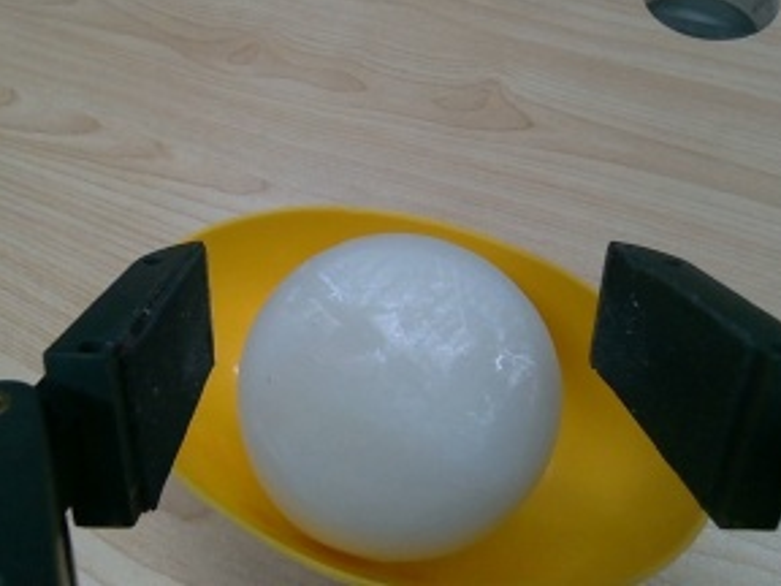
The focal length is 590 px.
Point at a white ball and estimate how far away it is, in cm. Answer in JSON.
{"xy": [399, 362], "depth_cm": 11.3}
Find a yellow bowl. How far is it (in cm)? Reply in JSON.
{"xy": [608, 519], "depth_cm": 11.5}
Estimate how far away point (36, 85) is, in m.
0.264
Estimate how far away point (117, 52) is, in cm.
26.8
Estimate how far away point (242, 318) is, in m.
0.153
